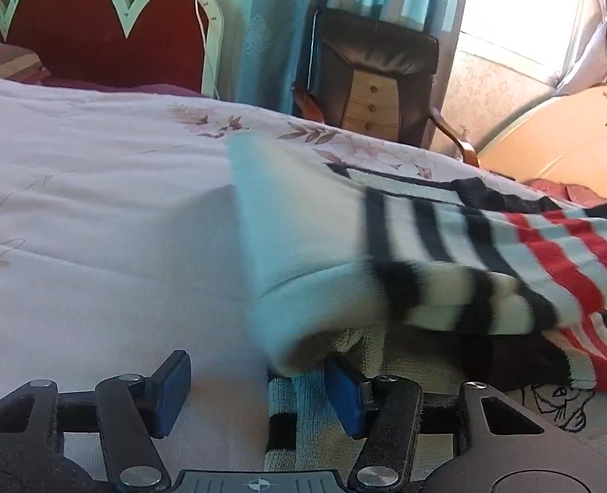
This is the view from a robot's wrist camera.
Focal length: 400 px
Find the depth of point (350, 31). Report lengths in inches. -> That's 46.1 inches.
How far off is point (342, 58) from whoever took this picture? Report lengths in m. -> Point (342, 58) sits about 1.190 metres away.
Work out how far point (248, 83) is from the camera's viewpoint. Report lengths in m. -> It's roughly 1.410 metres from the lens.
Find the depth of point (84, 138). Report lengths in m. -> 0.310 metres, roughly.
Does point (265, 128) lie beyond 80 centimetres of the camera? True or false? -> False
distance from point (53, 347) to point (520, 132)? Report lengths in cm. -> Around 180.2 centimetres, point to point.
